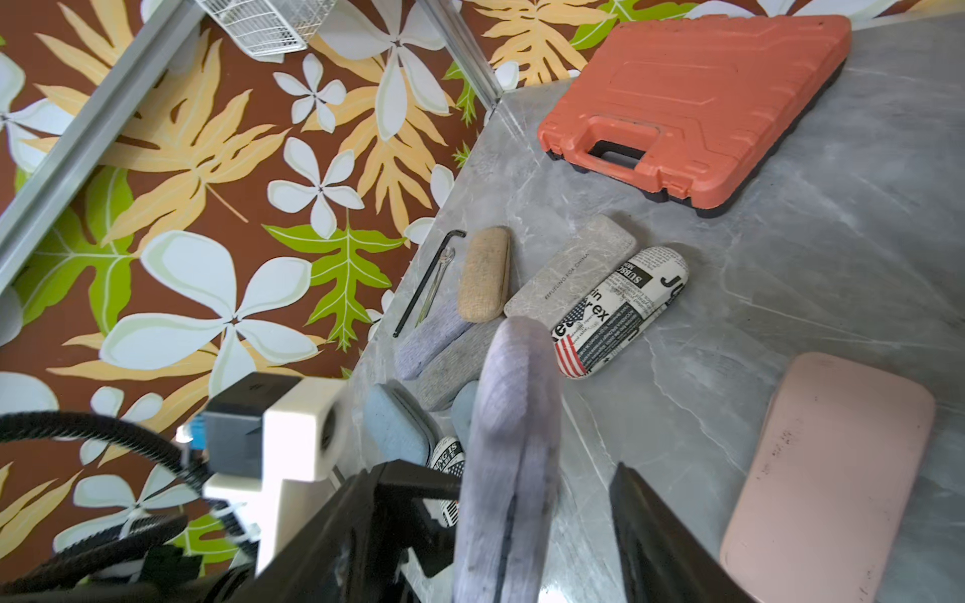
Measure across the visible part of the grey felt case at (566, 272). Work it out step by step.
Physical size: about 6.0 cm
Endpoints: (552, 257), (586, 294)
Apparent size = sqrt((586 - 552)^2 + (294 - 257)^2) = 50 px
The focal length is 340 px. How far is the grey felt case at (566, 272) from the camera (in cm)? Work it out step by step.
Distance from the camera = focal length * physical size / apparent size = 340 * 6.0 / 50 = 40.8 cm
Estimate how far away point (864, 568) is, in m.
0.20
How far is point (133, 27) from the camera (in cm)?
37.3
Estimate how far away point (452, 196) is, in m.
0.65
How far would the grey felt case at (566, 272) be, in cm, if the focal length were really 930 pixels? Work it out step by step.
Distance from the camera = focal length * physical size / apparent size = 930 * 6.0 / 50 = 111.6 cm
